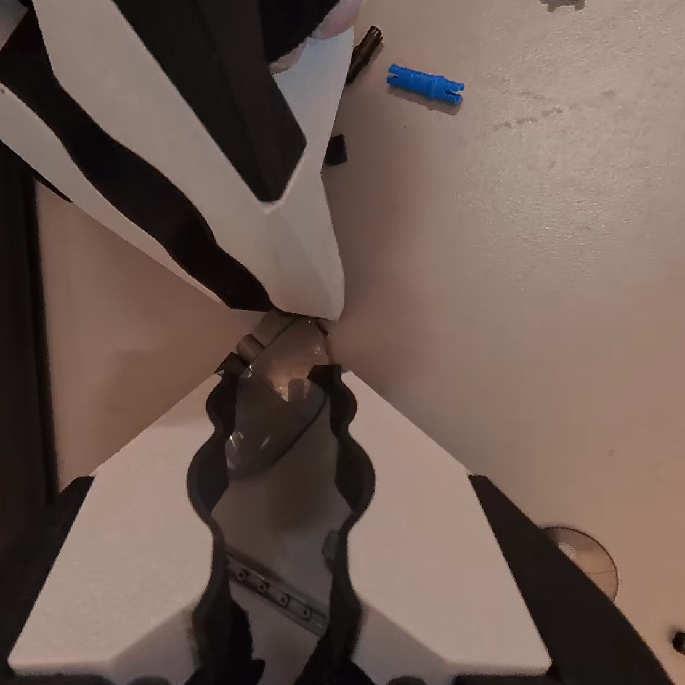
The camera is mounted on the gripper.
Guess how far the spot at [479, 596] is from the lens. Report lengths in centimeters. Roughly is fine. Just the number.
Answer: 7
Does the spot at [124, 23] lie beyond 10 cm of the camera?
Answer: No.
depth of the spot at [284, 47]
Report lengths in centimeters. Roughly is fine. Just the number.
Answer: 9
